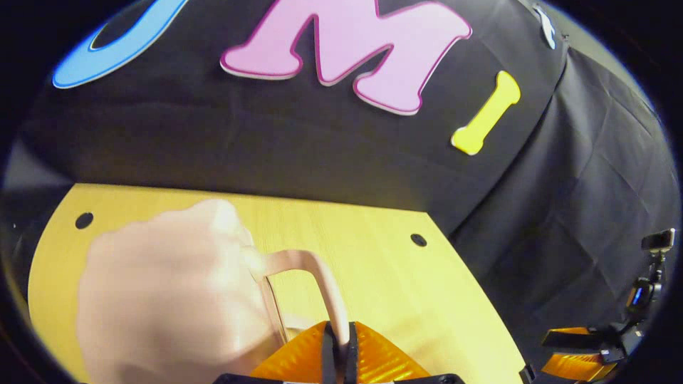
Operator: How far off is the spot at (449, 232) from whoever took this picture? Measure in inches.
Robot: 33.9 inches
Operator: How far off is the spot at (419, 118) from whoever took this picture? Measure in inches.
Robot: 16.5 inches
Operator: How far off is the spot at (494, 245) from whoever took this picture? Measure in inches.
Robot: 30.8 inches
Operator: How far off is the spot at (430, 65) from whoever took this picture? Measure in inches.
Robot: 12.8 inches
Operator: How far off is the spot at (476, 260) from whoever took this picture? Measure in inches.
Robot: 33.0 inches
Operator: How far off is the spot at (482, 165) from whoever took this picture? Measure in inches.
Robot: 23.8 inches
